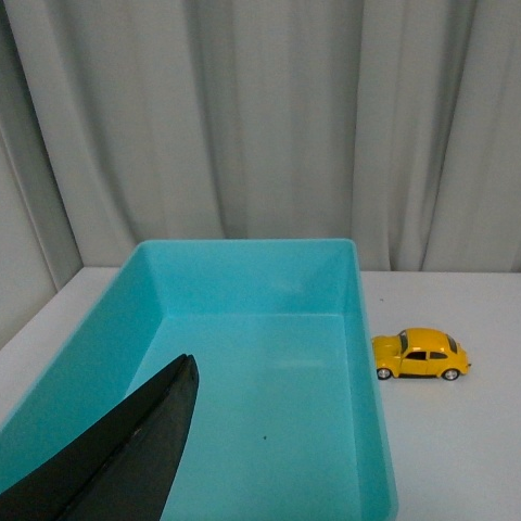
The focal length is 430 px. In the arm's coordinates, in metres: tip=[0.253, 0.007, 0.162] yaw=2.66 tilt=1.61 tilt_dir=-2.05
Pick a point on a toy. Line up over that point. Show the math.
Toy: at (421, 354)
Where the gripper would land: below the picture
Offset right in the picture: about 0.089 m
Offset up in the picture: about 0.259 m
Picture right, in the arm's axes = (cos(yaw), sin(yaw)) = (cos(2.66), sin(2.66)) = (-0.886, 0.463)
Picture up, in the arm's axes = (-sin(yaw), cos(yaw)) = (-0.463, -0.886)
Move = offset right * picture right + offset up * picture up = 0.089 * (-0.886, 0.463) + 0.259 * (-0.463, -0.886) = (-0.199, -0.188) m
New position = tip + move = (0.253, 0.007) + (-0.199, -0.188) = (0.054, -0.181) m
Distance to move = sqrt((-0.199)^2 + (-0.188)^2) = 0.274 m
Lined up to begin with (within 0.02 m)? 0.274 >= 0.02, so no
